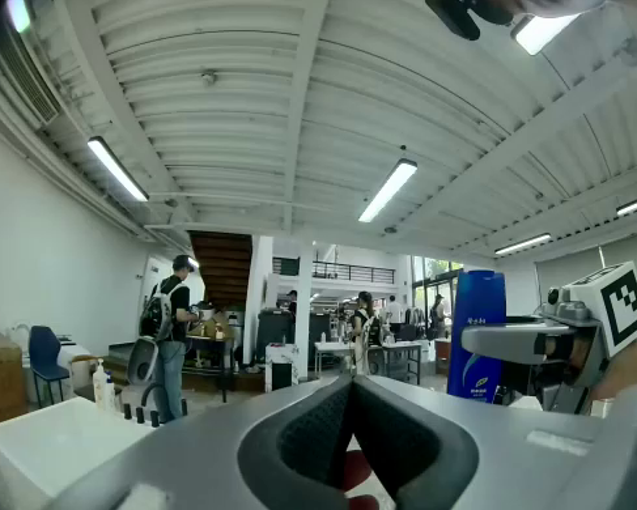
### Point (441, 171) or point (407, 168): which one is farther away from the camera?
point (441, 171)

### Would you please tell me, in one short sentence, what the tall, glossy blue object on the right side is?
It is a blue plastic bottle.

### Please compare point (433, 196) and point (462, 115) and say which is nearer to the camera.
point (462, 115)

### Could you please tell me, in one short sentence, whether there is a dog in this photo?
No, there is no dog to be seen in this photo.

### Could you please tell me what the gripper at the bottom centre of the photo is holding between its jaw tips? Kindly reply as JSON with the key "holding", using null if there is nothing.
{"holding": null}

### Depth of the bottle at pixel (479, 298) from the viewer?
roughly 0.14 m

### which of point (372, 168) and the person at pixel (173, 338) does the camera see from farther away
point (372, 168)

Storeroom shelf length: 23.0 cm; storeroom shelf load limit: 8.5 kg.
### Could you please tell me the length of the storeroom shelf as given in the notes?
23.0 cm

